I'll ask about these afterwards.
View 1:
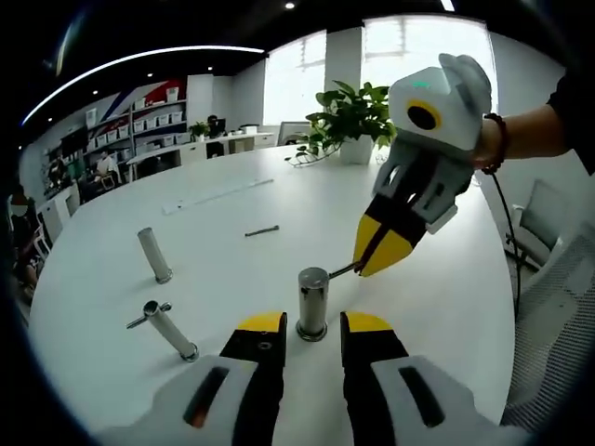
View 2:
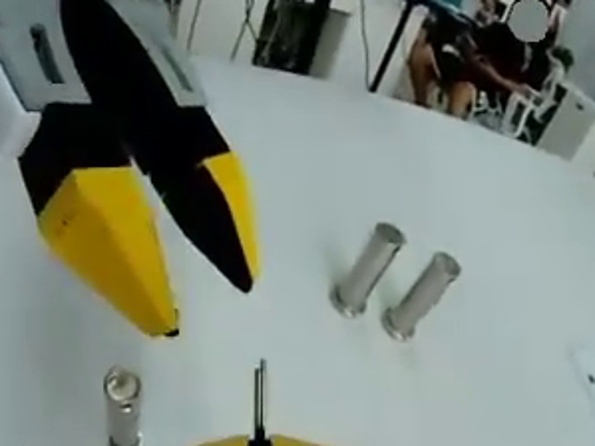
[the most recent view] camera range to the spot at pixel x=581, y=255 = 0.49 metres.
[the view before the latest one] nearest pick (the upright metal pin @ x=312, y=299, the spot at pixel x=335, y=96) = The upright metal pin @ x=312, y=299.
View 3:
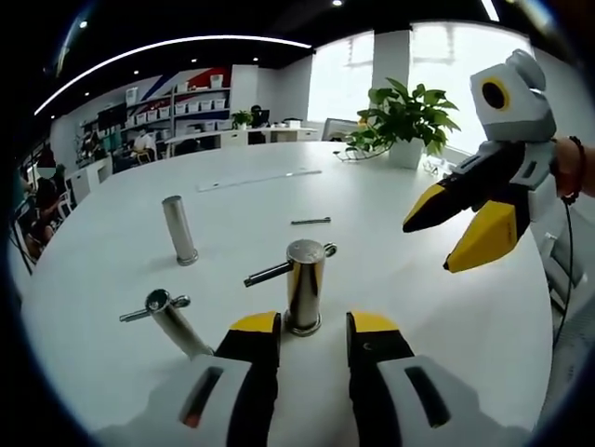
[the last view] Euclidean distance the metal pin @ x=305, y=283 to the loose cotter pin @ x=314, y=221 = 0.16 metres.
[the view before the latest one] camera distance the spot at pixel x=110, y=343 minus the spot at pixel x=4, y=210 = -0.04 metres.
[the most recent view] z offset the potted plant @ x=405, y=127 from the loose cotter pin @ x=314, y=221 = 0.31 metres.
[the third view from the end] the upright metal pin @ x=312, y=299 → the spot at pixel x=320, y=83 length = 3.48 metres.
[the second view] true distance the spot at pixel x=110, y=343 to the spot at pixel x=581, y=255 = 0.57 metres.
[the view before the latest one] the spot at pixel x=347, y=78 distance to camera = 2.14 metres.
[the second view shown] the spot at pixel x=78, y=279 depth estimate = 0.22 metres.
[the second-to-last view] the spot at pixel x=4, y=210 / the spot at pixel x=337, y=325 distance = 0.24 metres.
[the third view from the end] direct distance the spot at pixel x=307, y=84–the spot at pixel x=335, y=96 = 2.94 metres.
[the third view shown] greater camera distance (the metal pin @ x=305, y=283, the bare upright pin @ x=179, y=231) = The bare upright pin.
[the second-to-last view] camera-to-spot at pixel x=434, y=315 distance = 0.30 metres.
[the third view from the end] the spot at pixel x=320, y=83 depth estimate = 2.62 metres.
